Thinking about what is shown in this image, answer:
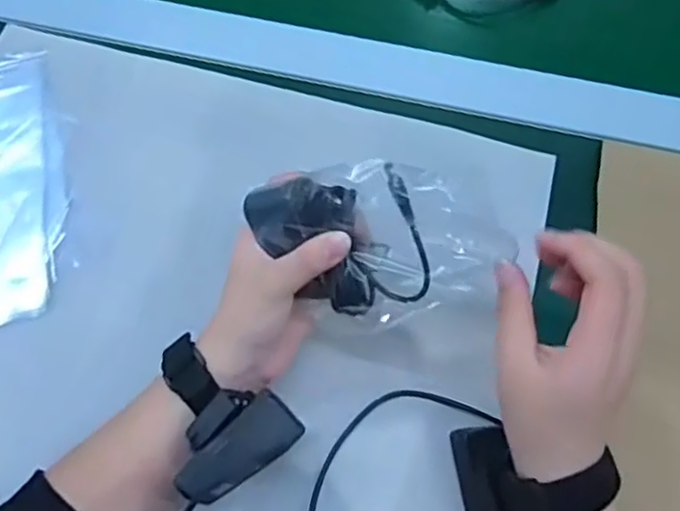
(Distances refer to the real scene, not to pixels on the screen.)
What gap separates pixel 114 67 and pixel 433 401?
1.223 ft

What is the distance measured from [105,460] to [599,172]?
39.5 centimetres

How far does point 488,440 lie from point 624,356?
0.10 metres

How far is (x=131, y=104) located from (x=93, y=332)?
0.611ft

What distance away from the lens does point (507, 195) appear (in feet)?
1.69

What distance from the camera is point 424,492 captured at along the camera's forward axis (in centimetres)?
45.6

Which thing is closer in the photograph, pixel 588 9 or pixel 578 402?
pixel 578 402

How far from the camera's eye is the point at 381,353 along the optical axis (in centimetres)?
47.8

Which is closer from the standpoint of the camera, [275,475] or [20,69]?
[275,475]

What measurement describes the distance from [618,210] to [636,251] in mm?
32

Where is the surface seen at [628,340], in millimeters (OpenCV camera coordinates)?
(144, 41, 350)

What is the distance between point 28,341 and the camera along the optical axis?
494 millimetres

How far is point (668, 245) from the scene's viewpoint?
19.48 inches

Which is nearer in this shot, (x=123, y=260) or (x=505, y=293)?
(x=505, y=293)

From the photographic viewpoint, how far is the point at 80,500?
0.40m

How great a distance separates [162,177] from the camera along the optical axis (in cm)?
53.2

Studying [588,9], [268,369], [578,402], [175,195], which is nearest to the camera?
[578,402]

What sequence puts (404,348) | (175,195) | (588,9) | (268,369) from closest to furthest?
(268,369)
(404,348)
(175,195)
(588,9)

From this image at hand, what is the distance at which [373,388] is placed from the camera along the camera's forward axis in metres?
0.47

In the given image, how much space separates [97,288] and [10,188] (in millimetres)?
105

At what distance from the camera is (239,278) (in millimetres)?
422

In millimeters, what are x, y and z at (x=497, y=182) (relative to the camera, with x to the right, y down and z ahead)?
(121, -57, 522)

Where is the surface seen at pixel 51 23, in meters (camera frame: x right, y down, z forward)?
(-0.252, -0.203, 0.577)
